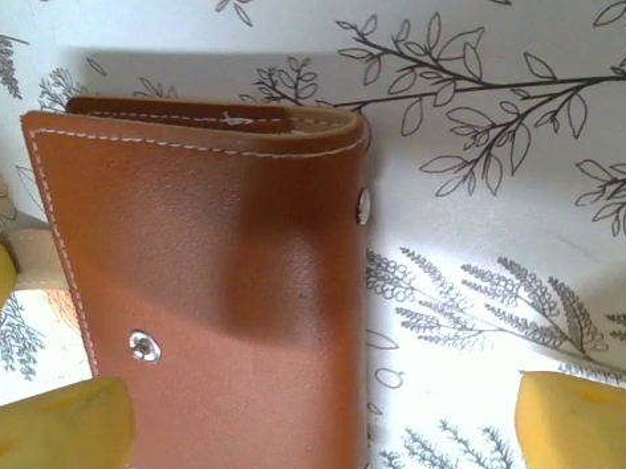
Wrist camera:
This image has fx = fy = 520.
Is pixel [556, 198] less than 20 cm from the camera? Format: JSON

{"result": true}

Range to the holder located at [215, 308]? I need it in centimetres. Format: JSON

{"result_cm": 10.5}

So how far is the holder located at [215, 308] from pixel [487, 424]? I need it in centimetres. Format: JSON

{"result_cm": 6.6}

